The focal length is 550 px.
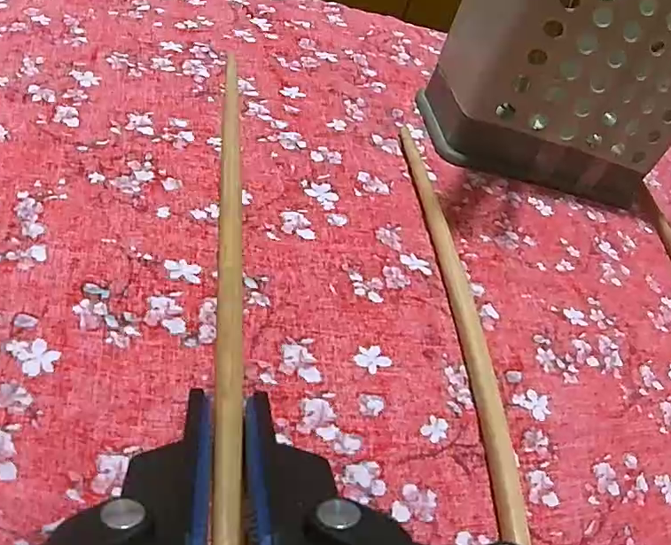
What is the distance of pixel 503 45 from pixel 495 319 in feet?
0.34

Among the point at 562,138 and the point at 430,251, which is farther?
the point at 562,138

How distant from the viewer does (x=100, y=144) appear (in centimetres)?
17.5

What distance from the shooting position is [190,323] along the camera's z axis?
0.14 m

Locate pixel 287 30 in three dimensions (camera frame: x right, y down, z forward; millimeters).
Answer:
(-21, -129, 271)

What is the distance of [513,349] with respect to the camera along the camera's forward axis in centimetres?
17.4

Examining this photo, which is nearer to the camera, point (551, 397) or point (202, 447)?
point (202, 447)

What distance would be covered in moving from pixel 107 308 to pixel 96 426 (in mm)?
34

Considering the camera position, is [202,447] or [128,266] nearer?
[202,447]

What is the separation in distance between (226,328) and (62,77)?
0.14 meters

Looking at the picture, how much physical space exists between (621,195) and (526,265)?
109mm

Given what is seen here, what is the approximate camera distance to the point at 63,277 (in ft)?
0.45

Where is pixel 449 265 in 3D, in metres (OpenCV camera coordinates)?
(0.039, -0.002, 0.183)

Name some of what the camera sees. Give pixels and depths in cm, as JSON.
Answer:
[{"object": "holder", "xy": [596, 55], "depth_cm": 19.6}]

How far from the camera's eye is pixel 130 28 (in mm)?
232

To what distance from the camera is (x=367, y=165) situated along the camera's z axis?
0.21m

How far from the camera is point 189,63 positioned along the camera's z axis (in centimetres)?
22.4

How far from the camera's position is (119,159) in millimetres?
173
